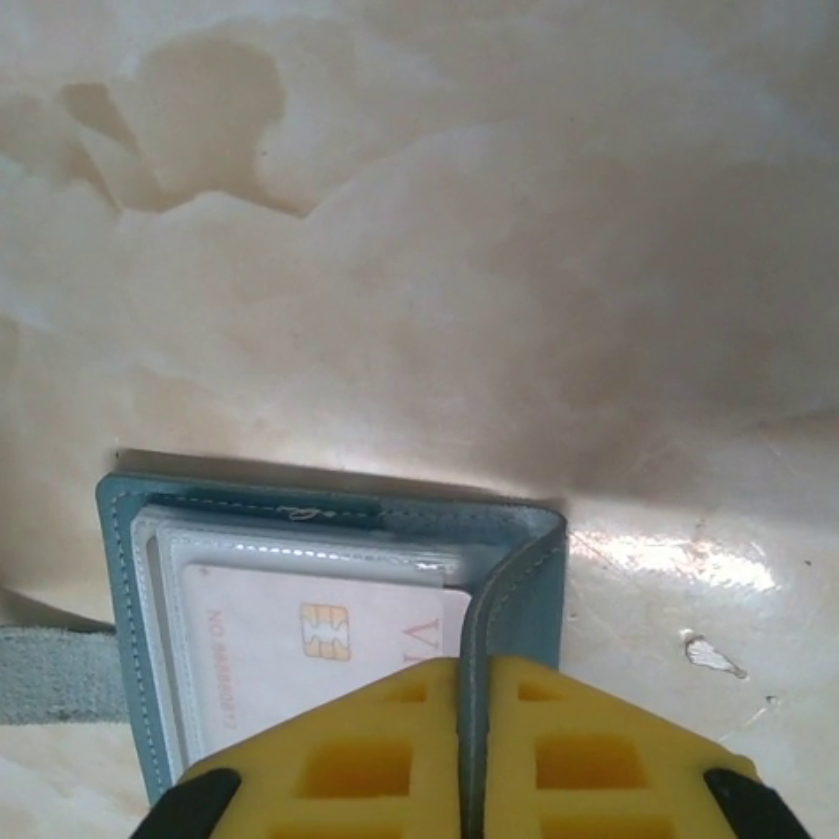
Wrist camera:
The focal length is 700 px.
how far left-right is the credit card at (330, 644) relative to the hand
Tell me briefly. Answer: It comes to 27 mm to the left.
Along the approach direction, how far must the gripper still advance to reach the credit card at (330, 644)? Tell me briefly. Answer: That'd be 33 mm.
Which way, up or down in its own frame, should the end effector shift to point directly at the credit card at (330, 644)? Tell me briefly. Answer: The gripper should go down.
